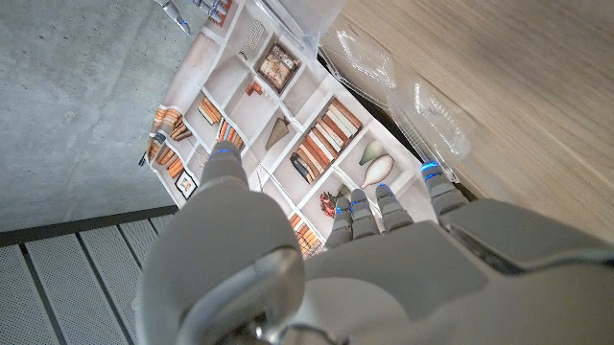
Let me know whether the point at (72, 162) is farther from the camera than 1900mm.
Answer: Nope
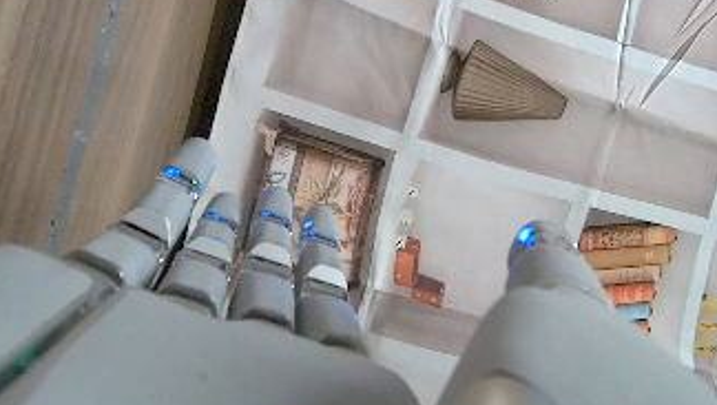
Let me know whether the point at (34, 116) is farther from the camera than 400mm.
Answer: Nope
